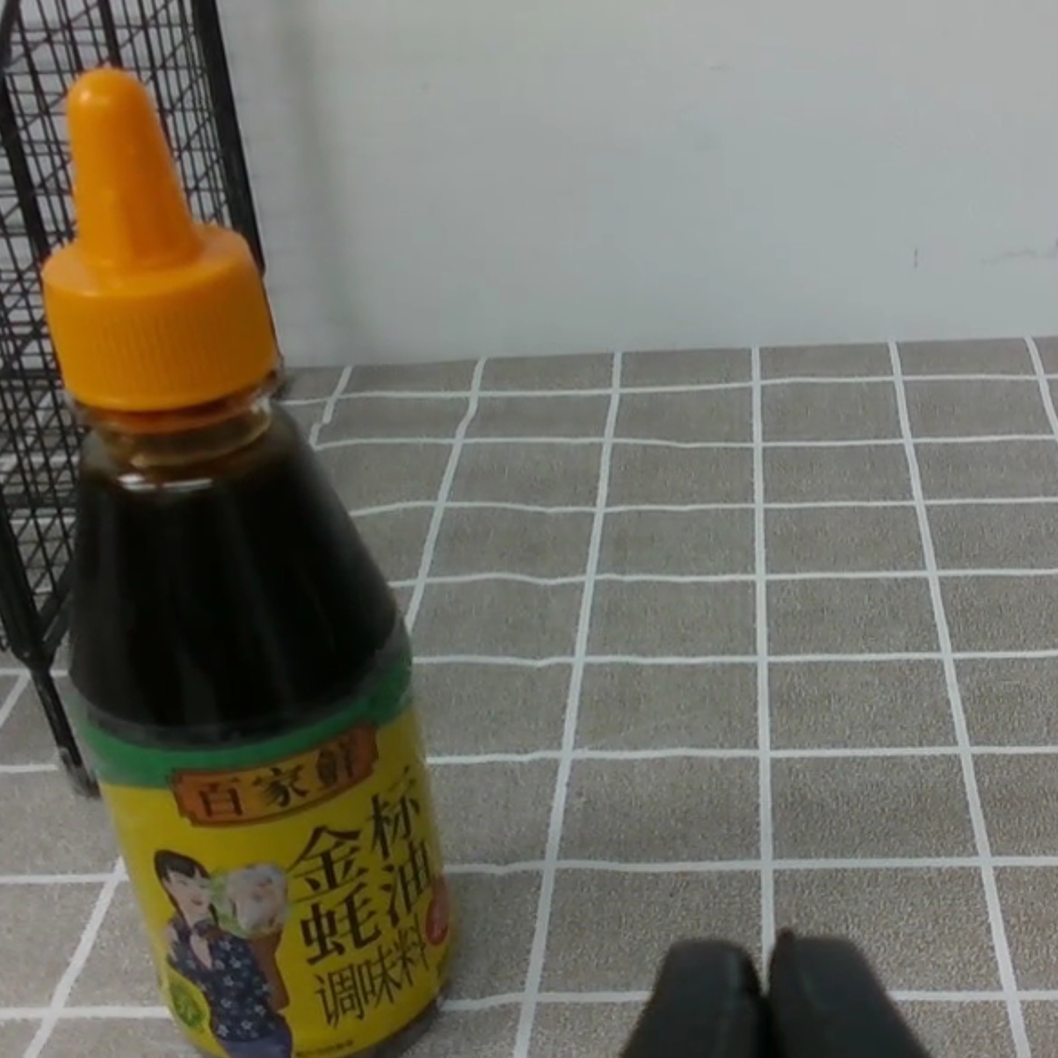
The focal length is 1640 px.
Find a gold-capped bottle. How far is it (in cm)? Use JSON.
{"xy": [234, 613], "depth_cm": 26.4}
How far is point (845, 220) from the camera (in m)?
0.575
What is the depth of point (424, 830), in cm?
31.5
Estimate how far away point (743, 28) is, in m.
0.535
